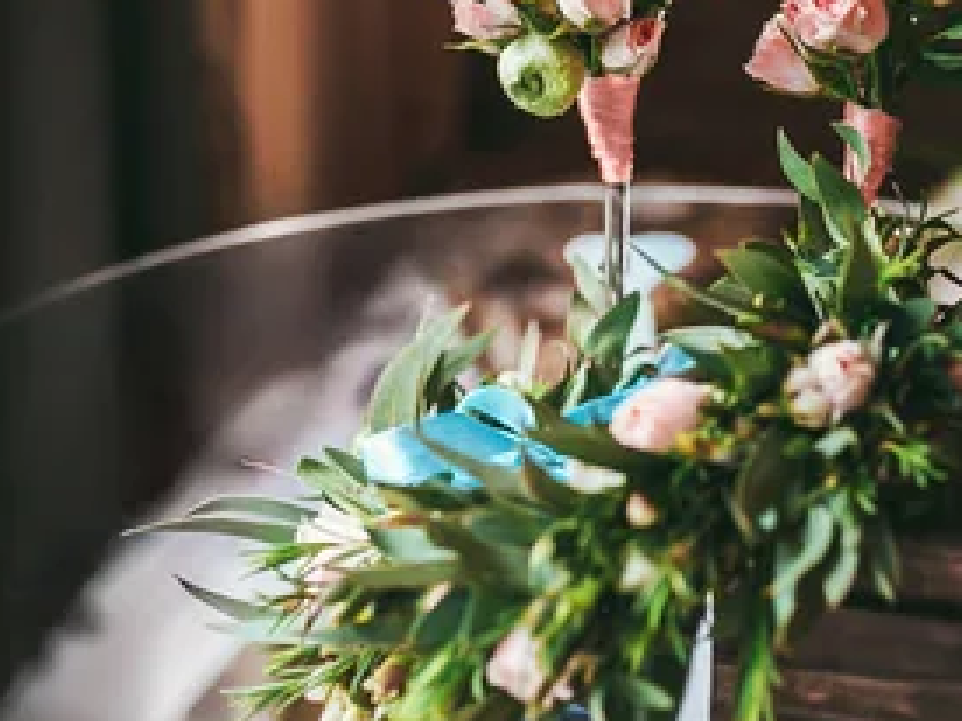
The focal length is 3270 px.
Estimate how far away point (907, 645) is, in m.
0.786
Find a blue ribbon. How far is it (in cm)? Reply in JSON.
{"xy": [487, 435], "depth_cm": 83.4}
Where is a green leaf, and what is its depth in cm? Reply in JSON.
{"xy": [232, 509], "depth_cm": 86.4}
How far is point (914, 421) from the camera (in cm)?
80.2
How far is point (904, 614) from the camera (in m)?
0.786
